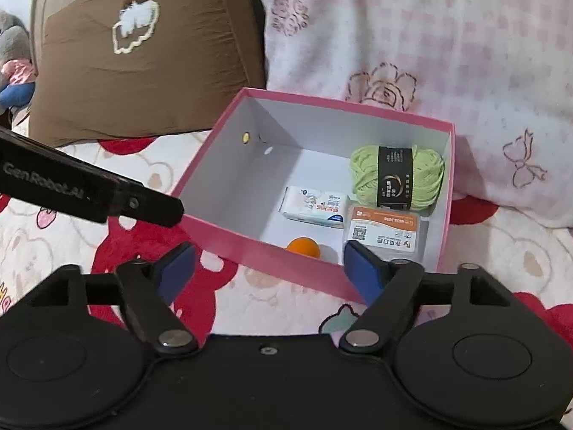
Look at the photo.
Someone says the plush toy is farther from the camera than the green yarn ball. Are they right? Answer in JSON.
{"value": "yes"}
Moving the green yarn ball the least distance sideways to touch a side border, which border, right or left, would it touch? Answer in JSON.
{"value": "right"}
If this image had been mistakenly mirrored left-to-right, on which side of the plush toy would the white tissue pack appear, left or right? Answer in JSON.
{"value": "left"}
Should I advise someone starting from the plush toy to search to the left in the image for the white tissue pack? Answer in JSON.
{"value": "no"}
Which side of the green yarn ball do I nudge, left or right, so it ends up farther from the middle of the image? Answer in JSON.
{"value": "left"}
